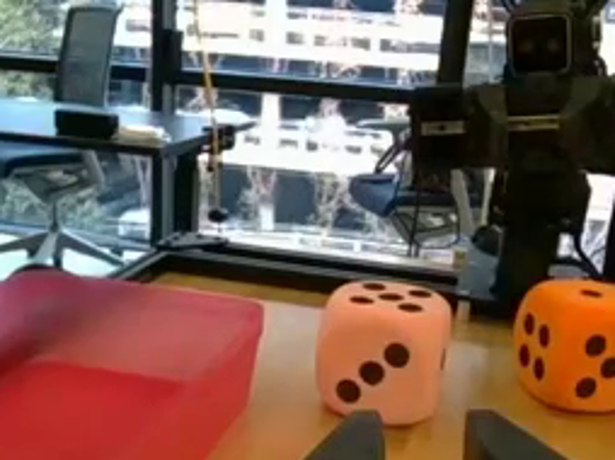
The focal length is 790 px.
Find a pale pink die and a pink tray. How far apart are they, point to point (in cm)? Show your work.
Pale pink die: pixel (386, 332), depth ≈ 52.4 cm
Pink tray: pixel (20, 383), depth ≈ 57.5 cm
Offset in the image plane ≈ 26.9 cm
Depth offset = 57.5 - 52.4 = 5.1 cm
Distance = √(offset in the image plane² + depth offset²) = √(26.9² + 5.1²) = 27.4 cm
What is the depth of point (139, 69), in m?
2.96
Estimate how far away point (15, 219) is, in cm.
318.2
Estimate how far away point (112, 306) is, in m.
0.59
